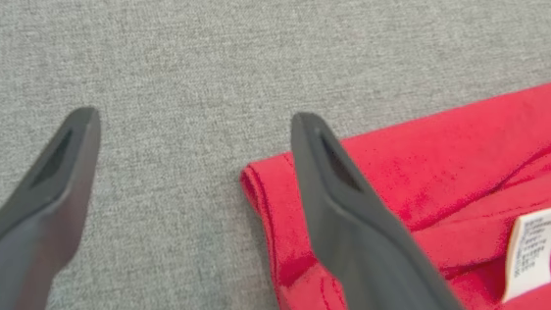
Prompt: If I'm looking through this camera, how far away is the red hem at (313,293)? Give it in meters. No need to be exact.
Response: 0.16 m or so.

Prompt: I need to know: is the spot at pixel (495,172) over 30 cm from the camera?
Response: Nope.

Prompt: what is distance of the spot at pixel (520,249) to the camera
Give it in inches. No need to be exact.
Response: 7 in or so.

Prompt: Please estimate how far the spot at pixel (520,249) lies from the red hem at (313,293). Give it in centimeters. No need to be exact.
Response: ~7 cm

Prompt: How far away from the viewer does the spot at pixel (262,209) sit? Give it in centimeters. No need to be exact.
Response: The spot at pixel (262,209) sits about 16 cm away.

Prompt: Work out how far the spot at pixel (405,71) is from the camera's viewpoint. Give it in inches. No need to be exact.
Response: Around 8 in.

